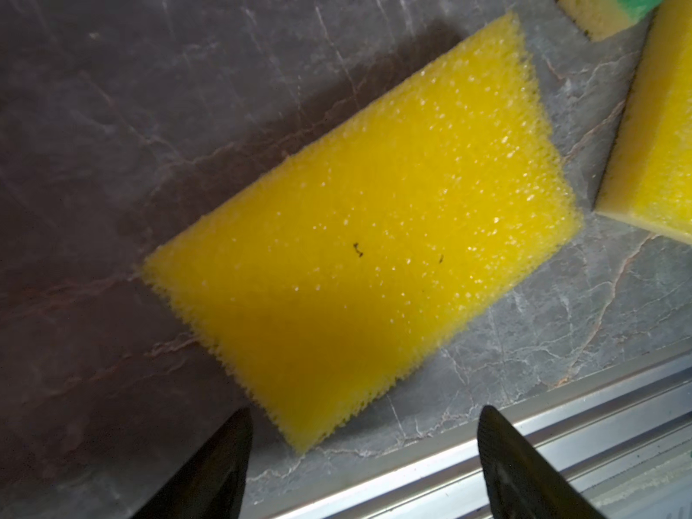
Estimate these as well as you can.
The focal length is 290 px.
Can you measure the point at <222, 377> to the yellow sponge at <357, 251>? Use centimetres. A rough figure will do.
6
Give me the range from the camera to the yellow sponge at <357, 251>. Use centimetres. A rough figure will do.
8
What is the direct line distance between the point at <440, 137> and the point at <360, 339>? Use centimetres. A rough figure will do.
6
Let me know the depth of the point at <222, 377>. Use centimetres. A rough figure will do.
10
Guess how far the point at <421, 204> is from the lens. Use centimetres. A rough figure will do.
8
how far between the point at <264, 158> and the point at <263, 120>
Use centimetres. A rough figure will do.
1
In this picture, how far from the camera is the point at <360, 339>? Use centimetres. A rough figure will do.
8
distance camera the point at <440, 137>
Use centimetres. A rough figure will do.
8
